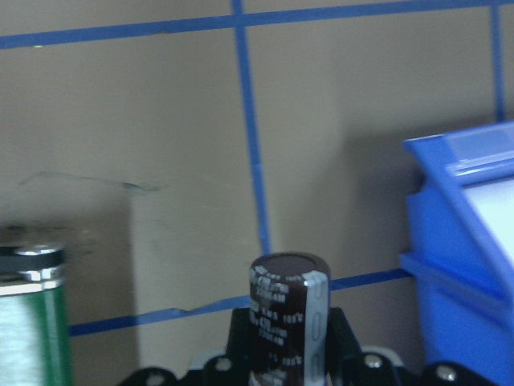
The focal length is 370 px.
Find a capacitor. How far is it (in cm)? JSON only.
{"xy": [290, 281], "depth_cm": 11.9}
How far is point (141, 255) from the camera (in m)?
0.310
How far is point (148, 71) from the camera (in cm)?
29.8
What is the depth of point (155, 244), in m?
0.310
